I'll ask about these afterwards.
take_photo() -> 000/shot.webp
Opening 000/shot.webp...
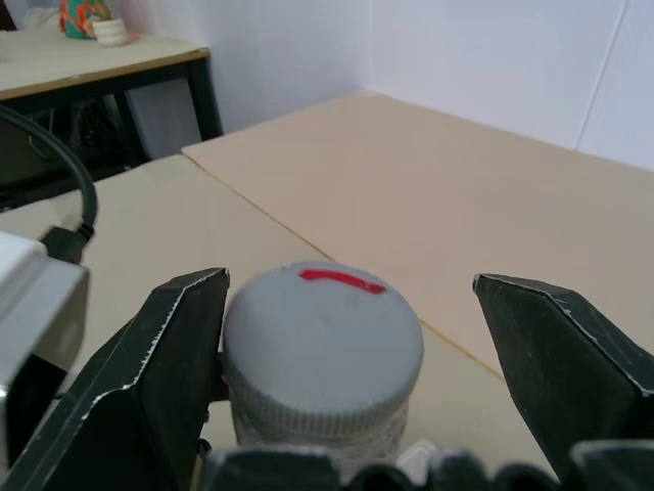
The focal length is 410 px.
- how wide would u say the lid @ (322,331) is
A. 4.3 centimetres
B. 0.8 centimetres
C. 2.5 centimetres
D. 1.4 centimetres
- A
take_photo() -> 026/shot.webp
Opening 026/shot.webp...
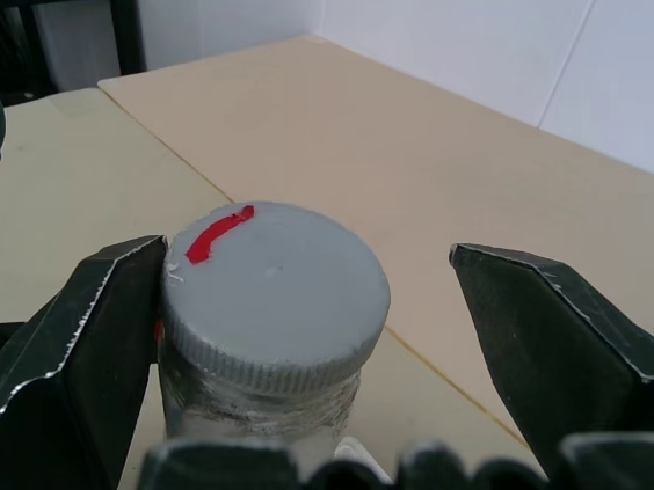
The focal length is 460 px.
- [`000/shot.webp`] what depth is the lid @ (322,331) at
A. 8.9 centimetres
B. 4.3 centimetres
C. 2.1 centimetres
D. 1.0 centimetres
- A
